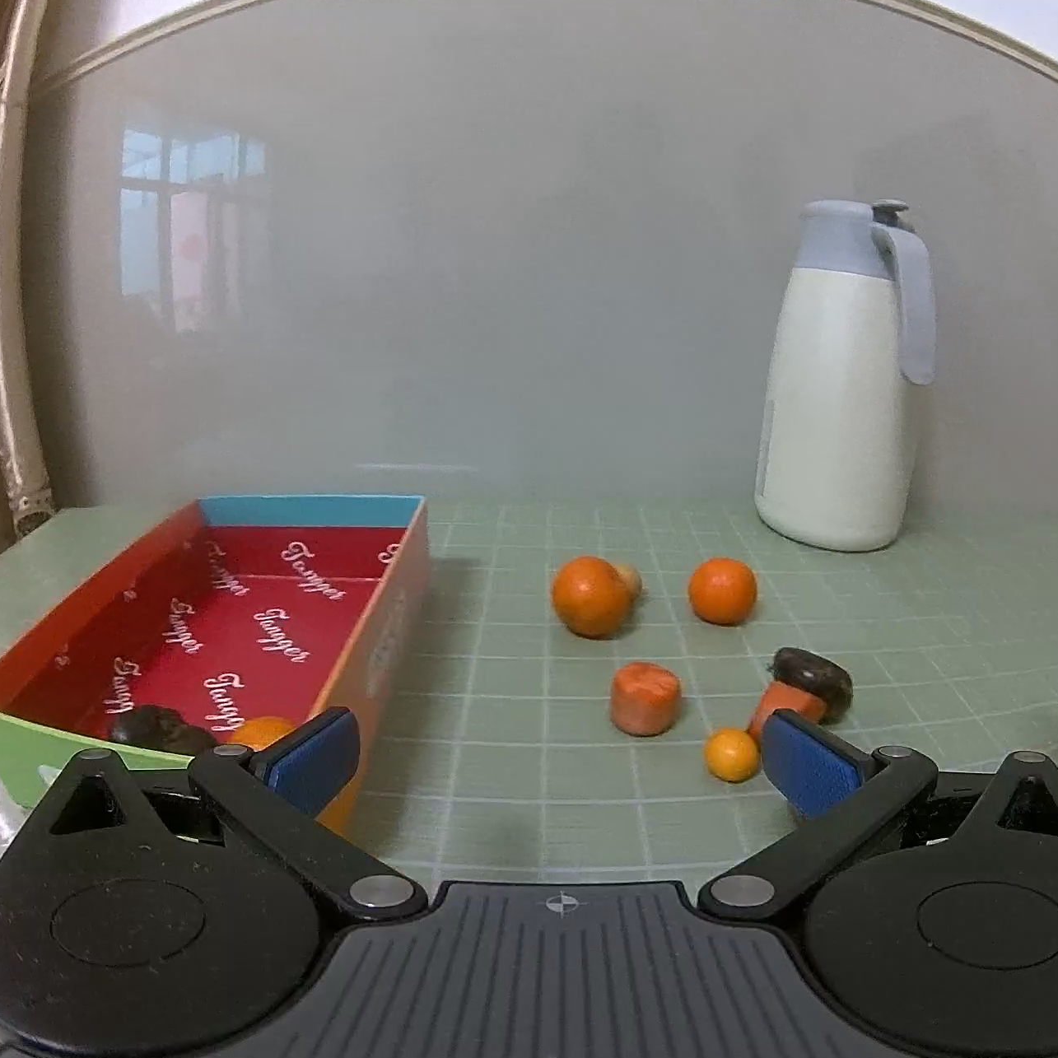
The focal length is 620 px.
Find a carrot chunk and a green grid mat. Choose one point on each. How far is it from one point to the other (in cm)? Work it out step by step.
Carrot chunk: pixel (644, 697), depth ≈ 25.2 cm
Green grid mat: pixel (529, 802), depth ≈ 22.3 cm
Offset across the image ≈ 5.8 cm
Depth offset = 25.2 − 22.3 = 2.9 cm
Total distance = √(offset across the image² + depth offset²) = √(5.8² + 2.9²) = 6.5 cm
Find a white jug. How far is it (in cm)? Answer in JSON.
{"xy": [839, 407], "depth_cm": 39.3}
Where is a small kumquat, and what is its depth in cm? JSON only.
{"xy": [731, 755], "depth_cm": 22.6}
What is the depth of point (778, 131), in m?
0.414
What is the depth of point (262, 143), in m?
0.417
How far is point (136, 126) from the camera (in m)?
0.391
